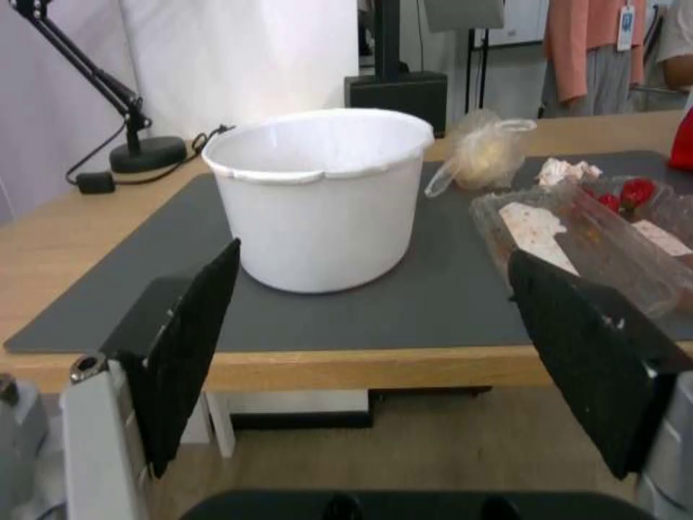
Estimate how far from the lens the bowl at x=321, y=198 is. around 28.1 centimetres
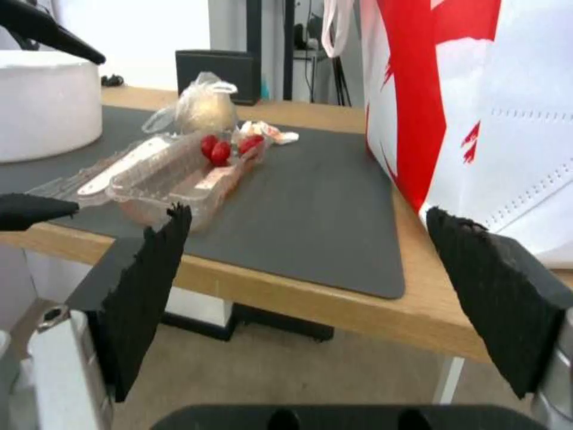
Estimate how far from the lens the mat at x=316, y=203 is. around 32.6 centimetres
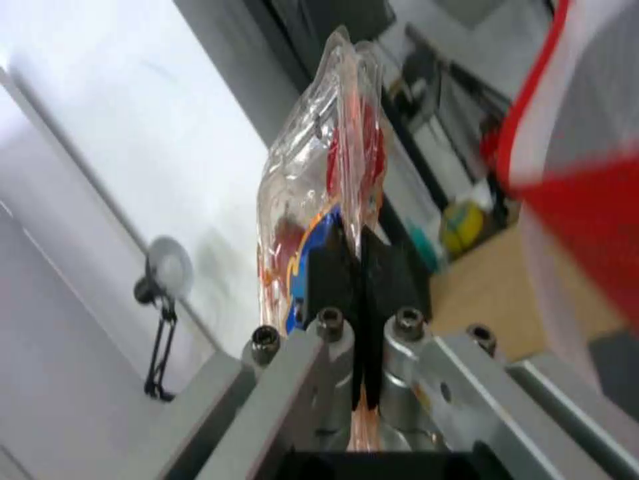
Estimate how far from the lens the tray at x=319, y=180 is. around 14.8 centimetres
